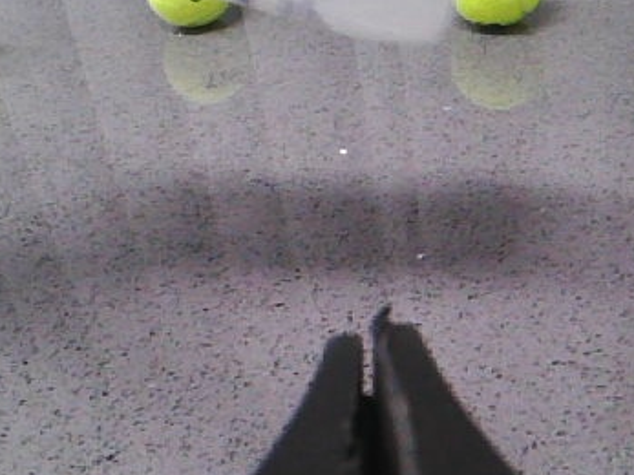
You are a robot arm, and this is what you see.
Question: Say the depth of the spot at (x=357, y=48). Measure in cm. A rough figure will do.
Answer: 62 cm.

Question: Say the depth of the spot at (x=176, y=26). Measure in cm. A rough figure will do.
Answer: 69 cm.

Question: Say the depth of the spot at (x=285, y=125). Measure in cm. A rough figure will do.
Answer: 54 cm.

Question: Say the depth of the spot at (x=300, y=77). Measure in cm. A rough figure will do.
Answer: 59 cm.

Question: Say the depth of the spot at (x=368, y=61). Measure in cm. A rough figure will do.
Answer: 60 cm.

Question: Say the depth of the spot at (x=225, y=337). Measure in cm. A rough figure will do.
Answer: 39 cm.

